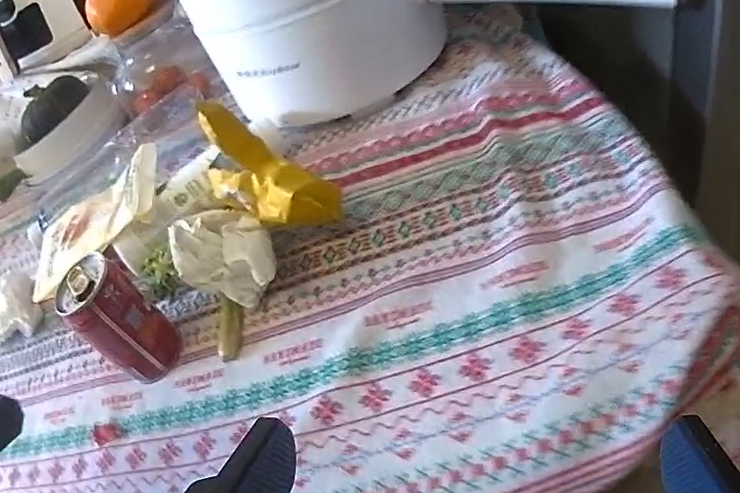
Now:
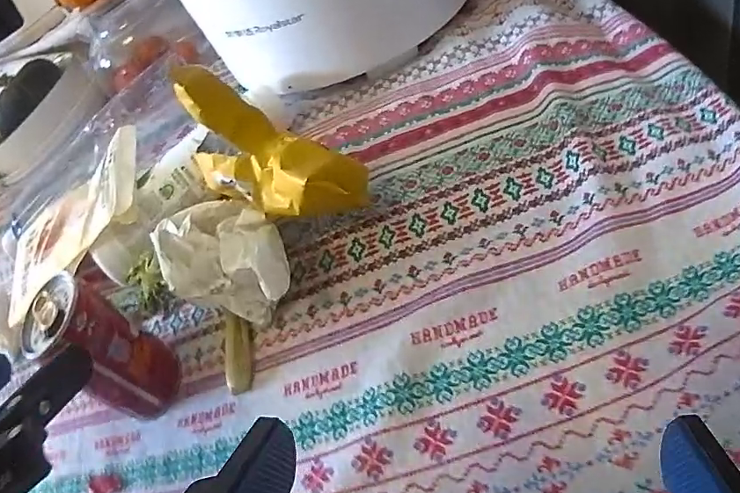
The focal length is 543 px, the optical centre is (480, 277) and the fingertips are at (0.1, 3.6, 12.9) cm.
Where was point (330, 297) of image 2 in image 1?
[306, 290]
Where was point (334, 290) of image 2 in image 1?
[310, 284]
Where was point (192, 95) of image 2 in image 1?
[211, 123]
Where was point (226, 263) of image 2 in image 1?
[227, 255]
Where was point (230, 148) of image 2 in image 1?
[236, 167]
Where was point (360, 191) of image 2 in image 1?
[335, 208]
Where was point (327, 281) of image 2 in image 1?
[305, 278]
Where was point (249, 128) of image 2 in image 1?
[251, 152]
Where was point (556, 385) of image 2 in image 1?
[471, 359]
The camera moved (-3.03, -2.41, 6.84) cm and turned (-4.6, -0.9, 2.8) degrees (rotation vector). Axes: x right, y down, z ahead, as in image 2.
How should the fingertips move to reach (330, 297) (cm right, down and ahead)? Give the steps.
In image 1: (306, 290)
Lens distortion: small
Corrected for the turn = (306, 290) rotated by (4.6, 0.9, -2.8) degrees = (315, 255)
Disparity in y = 255 - 297 = -42 px
Pixels from centre = 255 - 277 = -22 px
Depth = (focal length · move down - pixels from centre · move ahead) / disparity = (543 · (-2.41) - (-22) · 6.84) / (-42) = (-1308.63 - (-150.48)) / (-42) = -1158.15 / (-42) = 27.6 cm
Right of the camera ≈ -7.8 cm
Down from the camera ≈ 1.0 cm
From the fingertips = (right, down, depth) - fingertips = (-7.8, 1.0, 27.6) - (0.1, 3.6, 12.9) = (-7.9, -2.6, 14.7) cm
If I closed now, would that point be between the fingertips? no
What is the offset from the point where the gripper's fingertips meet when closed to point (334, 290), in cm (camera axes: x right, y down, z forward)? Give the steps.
In image 1: (310, 284)
Lens distortion: small
Corrected for the turn = (310, 284) rotated by (4.6, 0.9, -2.8) degrees = (319, 249)
Disparity in y = 249 - 290 = -41 px
Pixels from centre = 249 - 277 = -28 px
Depth = (focal length · move down - pixels from centre · move ahead) / disparity = (543 · (-2.41) - (-28) · 6.84) / (-41) = (-1308.63 - (-191.52)) / (-41) = -1117.11 / (-41) = 27.2 cm
Right of the camera ≈ -7.5 cm
Down from the camera ≈ 0.7 cm
From the fingertips = (right, down, depth) - fingertips = (-7.5, 0.7, 27.2) - (0.1, 3.6, 12.9) = (-7.6, -2.9, 14.3) cm
If I closed now, would that point be between the fingertips? no
